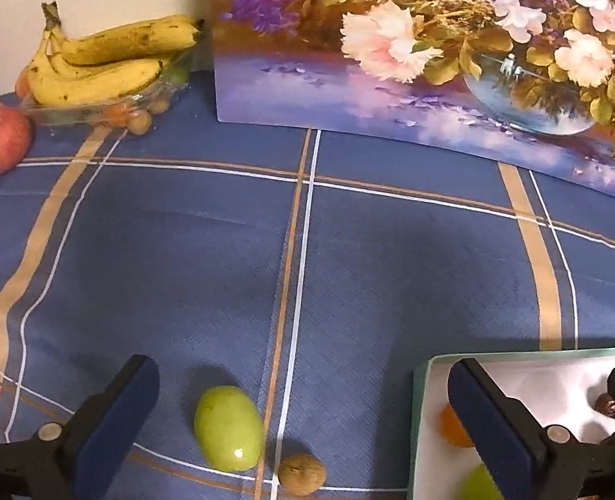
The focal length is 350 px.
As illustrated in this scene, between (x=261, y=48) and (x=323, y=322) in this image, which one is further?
(x=261, y=48)

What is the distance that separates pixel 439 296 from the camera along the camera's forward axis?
0.234m

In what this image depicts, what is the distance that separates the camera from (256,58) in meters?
0.267

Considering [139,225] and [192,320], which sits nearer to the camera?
[192,320]

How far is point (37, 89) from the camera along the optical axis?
25.1cm

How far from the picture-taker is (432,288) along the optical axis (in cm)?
23.7

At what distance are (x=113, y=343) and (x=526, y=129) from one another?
40.4cm

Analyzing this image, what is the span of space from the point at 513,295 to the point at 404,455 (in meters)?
0.145

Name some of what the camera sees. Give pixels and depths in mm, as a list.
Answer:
- green fruit (229,429): 159 mm
- walnut (301,475): 159 mm
- tray (545,356): 194 mm
- flower painting (454,4): 212 mm

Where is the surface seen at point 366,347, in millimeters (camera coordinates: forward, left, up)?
(215, -38, -63)

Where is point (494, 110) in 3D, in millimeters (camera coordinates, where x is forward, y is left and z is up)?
(276, -177, 132)

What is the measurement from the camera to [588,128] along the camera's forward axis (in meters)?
0.263

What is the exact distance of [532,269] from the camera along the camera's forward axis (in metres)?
0.247

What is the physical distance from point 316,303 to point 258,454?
0.104 meters

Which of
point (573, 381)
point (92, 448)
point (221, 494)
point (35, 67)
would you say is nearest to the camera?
point (92, 448)

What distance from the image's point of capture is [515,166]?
0.318 meters

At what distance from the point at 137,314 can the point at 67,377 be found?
0.071m

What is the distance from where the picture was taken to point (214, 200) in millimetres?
264
